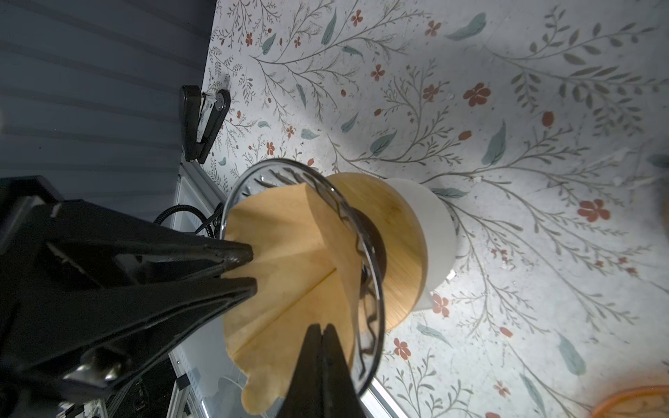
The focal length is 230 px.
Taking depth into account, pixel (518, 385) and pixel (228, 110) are 48.1 centimetres apart.
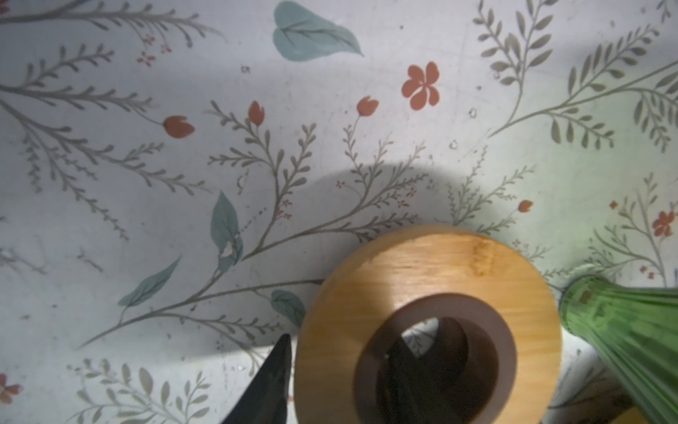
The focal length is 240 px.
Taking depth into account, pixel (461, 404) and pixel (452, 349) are 1.8 centimetres apart.
